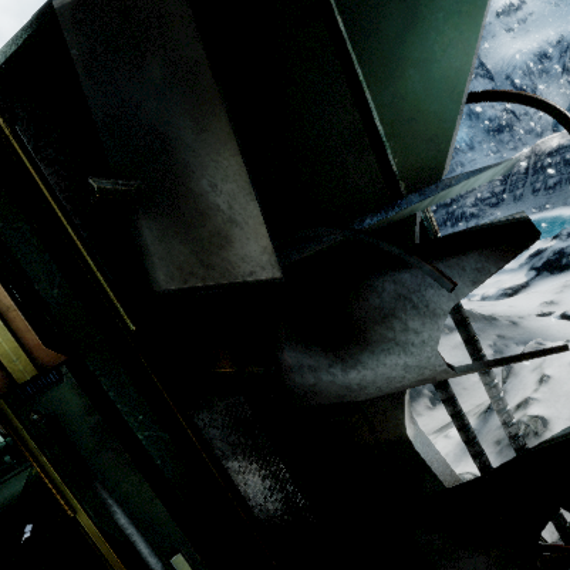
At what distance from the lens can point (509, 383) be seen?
12.4 ft

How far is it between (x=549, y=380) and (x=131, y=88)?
3735 millimetres

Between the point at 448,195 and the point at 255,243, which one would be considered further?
the point at 255,243

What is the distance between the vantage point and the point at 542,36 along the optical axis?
29396mm

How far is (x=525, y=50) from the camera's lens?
2796 centimetres

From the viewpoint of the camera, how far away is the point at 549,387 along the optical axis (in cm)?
343

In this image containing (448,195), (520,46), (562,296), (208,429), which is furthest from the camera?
(520,46)

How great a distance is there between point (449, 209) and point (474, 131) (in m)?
11.8

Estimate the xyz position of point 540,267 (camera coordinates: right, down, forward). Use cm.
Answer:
(500, -31, 844)

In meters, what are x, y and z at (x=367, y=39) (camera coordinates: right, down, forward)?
(0.17, -0.48, 0.93)

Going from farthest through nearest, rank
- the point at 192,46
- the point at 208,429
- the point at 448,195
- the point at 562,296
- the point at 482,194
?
the point at 482,194 > the point at 562,296 > the point at 208,429 > the point at 192,46 > the point at 448,195

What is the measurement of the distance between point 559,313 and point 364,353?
6.70 meters

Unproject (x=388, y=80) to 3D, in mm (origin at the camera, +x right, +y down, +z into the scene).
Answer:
(215, -406, 942)

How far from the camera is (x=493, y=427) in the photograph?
3.49 metres

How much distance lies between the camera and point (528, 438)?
3.11 metres

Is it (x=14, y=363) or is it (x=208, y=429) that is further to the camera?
(x=208, y=429)

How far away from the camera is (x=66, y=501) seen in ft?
3.55

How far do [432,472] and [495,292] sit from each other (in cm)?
809

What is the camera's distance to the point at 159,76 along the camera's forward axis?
936 millimetres

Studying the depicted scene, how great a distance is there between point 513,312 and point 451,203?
31.7 ft

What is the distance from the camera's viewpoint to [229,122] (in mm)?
911

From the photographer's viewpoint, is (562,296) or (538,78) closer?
(562,296)

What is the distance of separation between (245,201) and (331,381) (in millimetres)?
442
